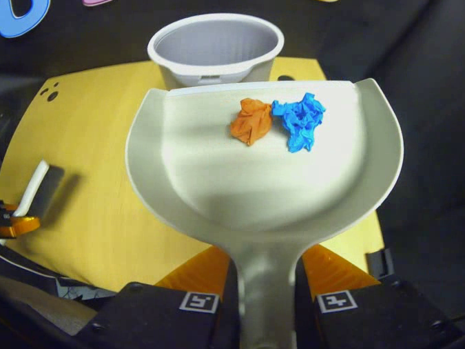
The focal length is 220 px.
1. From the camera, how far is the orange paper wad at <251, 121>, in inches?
Roughly 7.0 in from the viewpoint.
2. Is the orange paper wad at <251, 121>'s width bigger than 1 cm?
yes
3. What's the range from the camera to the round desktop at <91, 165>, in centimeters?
It's about 37.3 cm away.
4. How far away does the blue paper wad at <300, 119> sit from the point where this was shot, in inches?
It's roughly 7.0 in from the lens.
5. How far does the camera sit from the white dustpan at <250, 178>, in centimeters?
I'd say 16.6 cm.
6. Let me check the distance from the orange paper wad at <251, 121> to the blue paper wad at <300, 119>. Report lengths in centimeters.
Around 3.9 cm, point to point.
